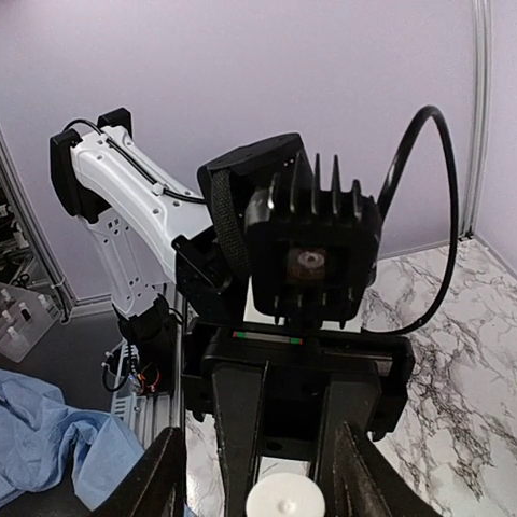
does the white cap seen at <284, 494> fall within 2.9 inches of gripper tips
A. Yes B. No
A. Yes

